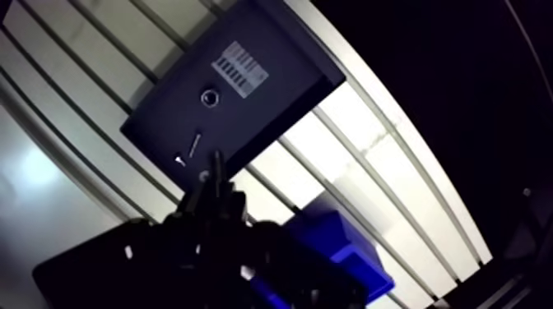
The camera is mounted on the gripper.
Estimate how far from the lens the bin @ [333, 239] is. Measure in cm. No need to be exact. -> 34cm.
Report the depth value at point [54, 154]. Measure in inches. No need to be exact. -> 14in.
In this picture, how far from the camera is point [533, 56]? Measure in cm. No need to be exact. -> 112cm.
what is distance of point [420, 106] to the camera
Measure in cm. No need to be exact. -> 113cm.
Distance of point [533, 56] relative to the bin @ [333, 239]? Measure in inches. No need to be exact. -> 63in.
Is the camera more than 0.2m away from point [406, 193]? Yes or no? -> Yes.
